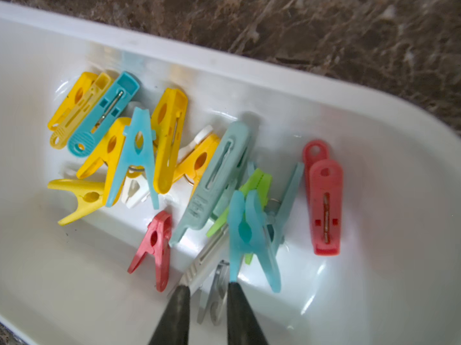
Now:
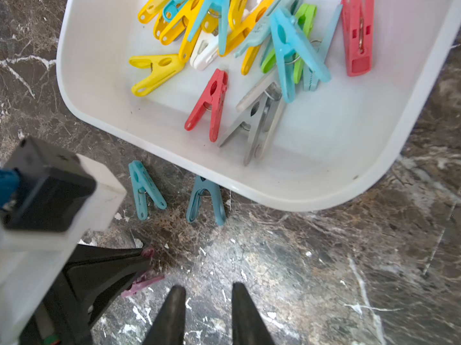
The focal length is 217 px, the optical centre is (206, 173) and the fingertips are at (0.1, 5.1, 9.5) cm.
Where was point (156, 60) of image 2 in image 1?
[80, 194]
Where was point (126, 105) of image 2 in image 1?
[55, 228]
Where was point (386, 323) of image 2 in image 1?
out of view
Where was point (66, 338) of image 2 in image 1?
out of view
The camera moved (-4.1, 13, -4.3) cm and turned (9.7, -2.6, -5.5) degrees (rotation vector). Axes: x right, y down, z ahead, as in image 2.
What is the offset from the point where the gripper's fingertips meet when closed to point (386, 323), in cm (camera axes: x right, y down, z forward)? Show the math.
Same point in image 1: out of view, so can't triangulate
Estimated depth ≈ 15.2 cm
Right of the camera ≈ 12.7 cm
Down from the camera ≈ 9.9 cm
Offset = (right, down, depth) − fingertips = (12.7, 9.9, 15.2) − (0.1, 5.1, 9.5) = (12.6, 4.8, 5.7) cm
Would closing now pinch that exact spot? no
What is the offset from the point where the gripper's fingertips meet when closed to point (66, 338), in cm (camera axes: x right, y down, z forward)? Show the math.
Same point in image 1: out of view, so can't triangulate
Estimated depth ≈ 11.6 cm
Right of the camera ≈ -7.5 cm
Down from the camera ≈ 8.3 cm
Offset = (right, down, depth) − fingertips = (-7.5, 8.3, 11.6) − (0.1, 5.1, 9.5) = (-7.6, 3.2, 2.1) cm
Would closing now pinch that exact spot? no
